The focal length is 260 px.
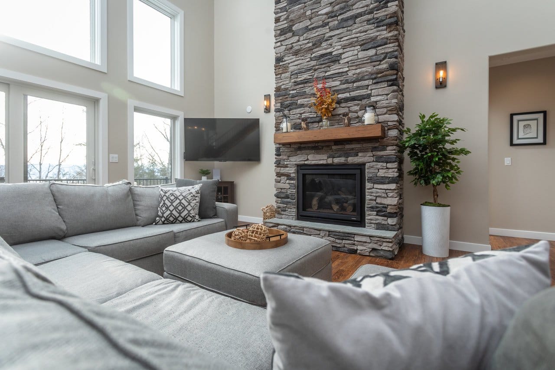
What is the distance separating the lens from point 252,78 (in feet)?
15.6

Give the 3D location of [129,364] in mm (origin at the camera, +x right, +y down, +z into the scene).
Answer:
(-148, 179, 265)

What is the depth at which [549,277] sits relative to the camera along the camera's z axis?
0.38 m

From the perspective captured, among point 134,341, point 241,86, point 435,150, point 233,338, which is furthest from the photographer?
point 241,86

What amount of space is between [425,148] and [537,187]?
201 centimetres

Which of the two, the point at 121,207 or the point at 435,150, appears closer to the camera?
the point at 121,207

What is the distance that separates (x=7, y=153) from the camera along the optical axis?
293cm

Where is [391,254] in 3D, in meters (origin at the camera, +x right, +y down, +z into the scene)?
(1.22, 0.74, 2.84)

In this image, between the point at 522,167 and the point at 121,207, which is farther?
the point at 522,167

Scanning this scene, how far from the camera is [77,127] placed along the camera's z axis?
3.48 m

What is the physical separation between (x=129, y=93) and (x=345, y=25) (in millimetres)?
3130

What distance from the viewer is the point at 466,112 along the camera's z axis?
3.05 meters

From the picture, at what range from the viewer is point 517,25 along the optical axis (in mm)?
2814

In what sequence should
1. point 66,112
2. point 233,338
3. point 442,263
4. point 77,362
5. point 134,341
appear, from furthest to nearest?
point 66,112 → point 233,338 → point 442,263 → point 134,341 → point 77,362

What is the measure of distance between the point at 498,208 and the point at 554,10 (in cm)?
245

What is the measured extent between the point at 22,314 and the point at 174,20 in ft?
17.9

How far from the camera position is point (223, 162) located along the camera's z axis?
5.03 m

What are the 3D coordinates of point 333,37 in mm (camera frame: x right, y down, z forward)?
(729, -1910, 3441)

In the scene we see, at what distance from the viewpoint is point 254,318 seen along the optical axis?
924 mm

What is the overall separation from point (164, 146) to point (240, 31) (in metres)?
2.54

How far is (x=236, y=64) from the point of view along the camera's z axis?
16.3 ft

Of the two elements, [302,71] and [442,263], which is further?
[302,71]

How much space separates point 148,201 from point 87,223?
569 mm
